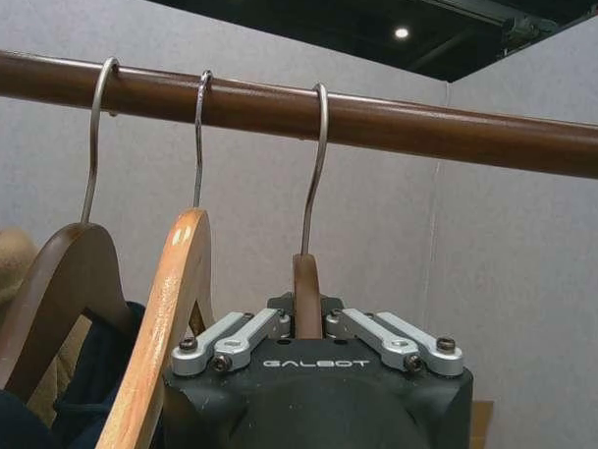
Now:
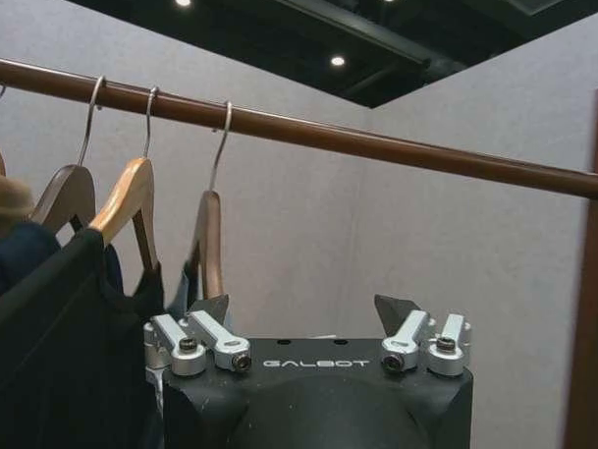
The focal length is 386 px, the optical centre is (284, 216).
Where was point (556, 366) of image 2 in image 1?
out of view
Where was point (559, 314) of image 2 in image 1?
out of view
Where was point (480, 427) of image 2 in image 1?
out of view
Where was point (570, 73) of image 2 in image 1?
out of view
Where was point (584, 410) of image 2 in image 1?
out of view
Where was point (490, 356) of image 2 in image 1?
out of view
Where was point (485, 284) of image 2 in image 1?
out of view
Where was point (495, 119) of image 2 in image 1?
out of view
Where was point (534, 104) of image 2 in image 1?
out of view
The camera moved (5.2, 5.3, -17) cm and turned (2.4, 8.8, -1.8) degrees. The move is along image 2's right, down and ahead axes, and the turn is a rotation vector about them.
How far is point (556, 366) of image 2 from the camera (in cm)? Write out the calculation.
Match in image 1: out of view, so can't triangulate
Depth by eye ≈ 85.0 cm
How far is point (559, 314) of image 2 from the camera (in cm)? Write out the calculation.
Match in image 1: out of view, so can't triangulate
Depth by eye ≈ 86.2 cm
